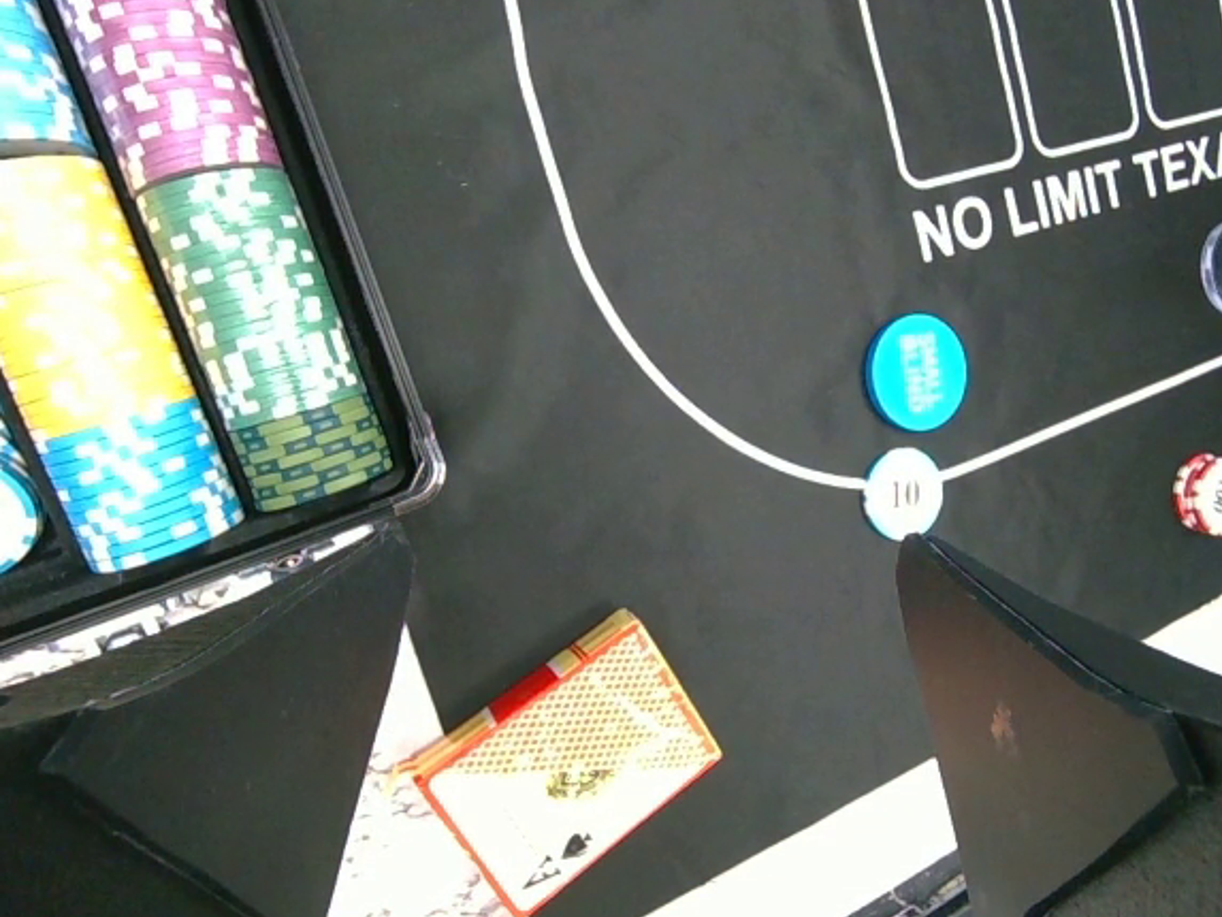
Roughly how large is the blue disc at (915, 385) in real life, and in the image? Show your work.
Physical size ~ 5.0 cm
Edge pixels: (915, 314), (915, 431)
Size in pixels = 431 - 314 = 117 px
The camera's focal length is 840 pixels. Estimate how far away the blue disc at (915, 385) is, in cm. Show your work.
Distance from the camera = focal length * physical size / size in pixels = 840 * 5.0 / 117 = 35.9 cm
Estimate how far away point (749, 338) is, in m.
0.335
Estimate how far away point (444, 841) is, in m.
0.296
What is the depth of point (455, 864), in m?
0.298
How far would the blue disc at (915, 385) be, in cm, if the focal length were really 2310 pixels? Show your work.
Distance from the camera = focal length * physical size / size in pixels = 2310 * 5.0 / 117 = 98.7 cm
